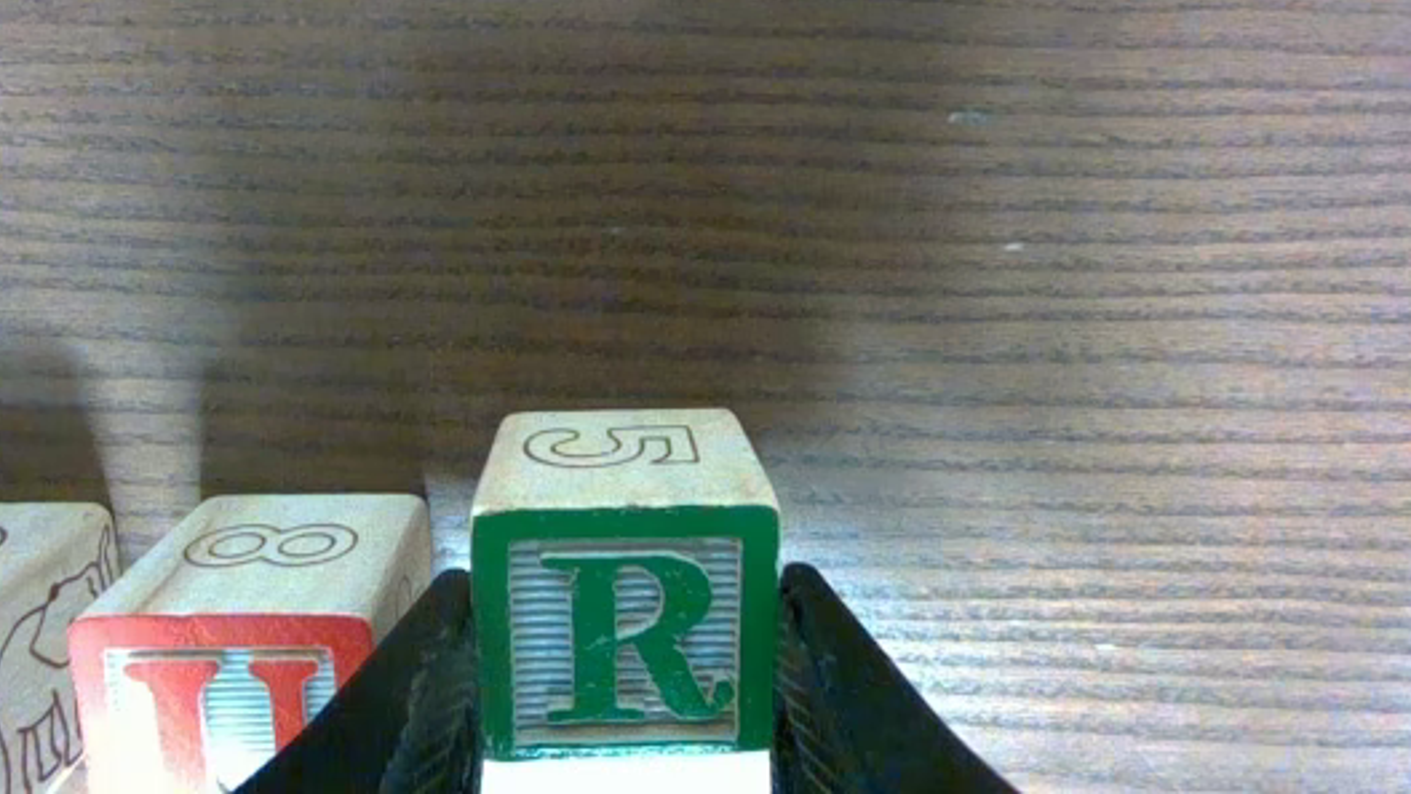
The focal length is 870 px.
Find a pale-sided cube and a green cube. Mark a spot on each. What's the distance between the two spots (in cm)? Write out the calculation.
Pale-sided cube: pixel (241, 618), depth ≈ 8.6 cm
Green cube: pixel (629, 509), depth ≈ 8.1 cm
Difference across the image ≈ 4.0 cm
Depth difference = 8.6 - 8.1 = 0.5 cm
Distance = sqrt(difference across the image^2 + depth difference^2) = sqrt(4.0^2 + 0.5^2) = 4.0 cm
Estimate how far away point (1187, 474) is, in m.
0.12
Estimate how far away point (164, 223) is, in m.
0.11
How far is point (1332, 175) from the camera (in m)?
0.11
